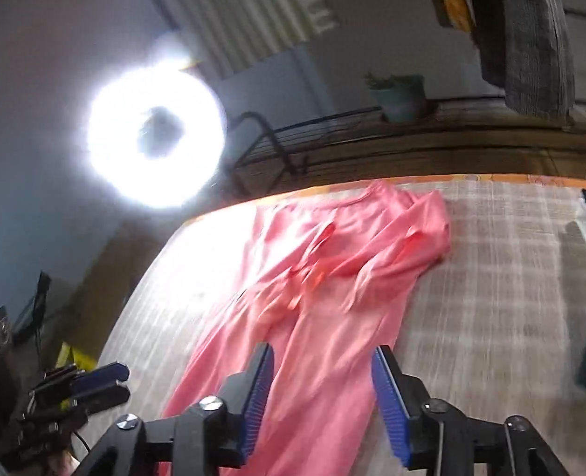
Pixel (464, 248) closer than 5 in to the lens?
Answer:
No
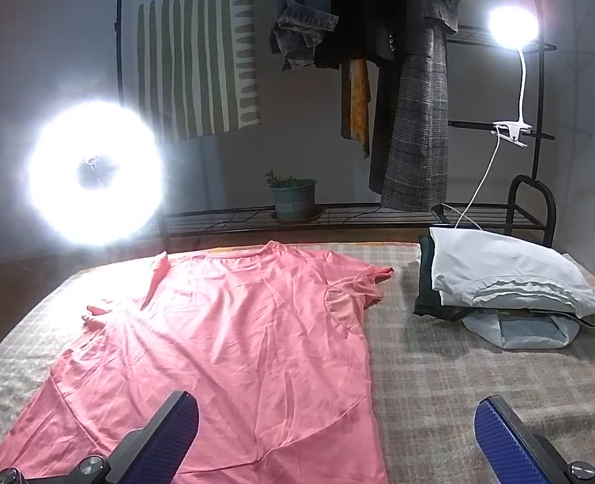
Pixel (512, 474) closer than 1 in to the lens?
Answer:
No
